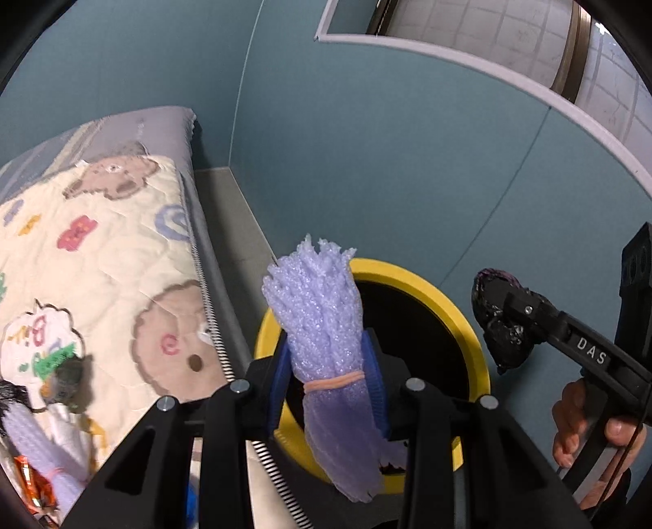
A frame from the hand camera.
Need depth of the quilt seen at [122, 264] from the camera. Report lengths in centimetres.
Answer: 23.8
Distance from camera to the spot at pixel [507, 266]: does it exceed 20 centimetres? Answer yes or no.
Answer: yes
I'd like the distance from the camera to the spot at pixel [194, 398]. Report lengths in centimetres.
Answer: 17.9
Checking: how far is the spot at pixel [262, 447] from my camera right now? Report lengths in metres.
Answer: 0.174
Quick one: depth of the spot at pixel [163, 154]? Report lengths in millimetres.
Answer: 513
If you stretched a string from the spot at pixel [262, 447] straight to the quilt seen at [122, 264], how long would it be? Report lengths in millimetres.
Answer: 265
